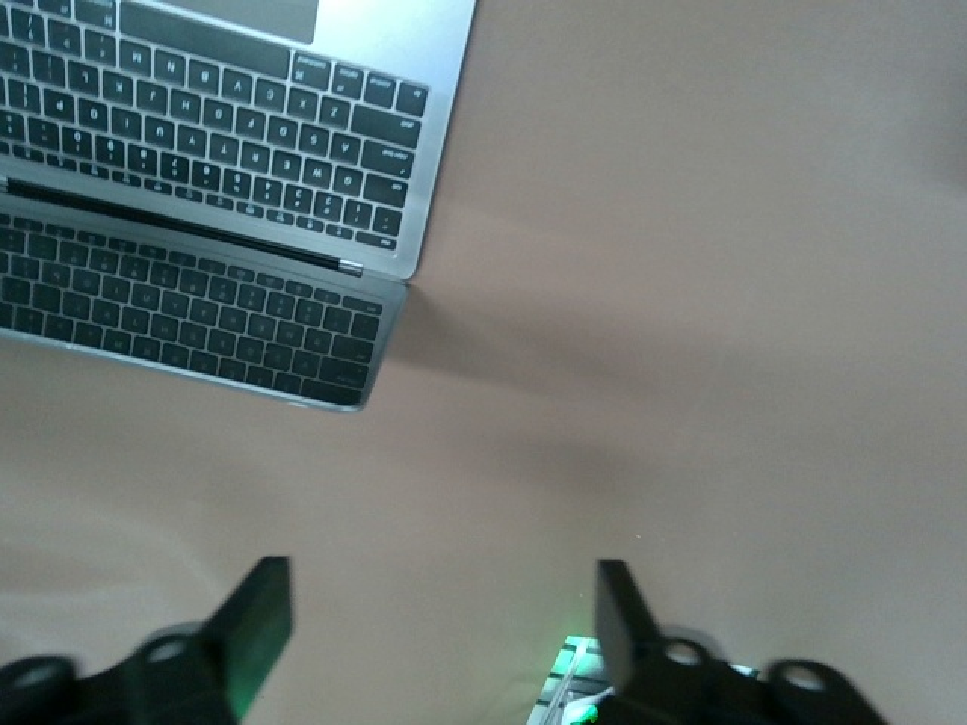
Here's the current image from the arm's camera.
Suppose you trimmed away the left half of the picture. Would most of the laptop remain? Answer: No.
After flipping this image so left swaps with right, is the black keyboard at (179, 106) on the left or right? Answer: Right.
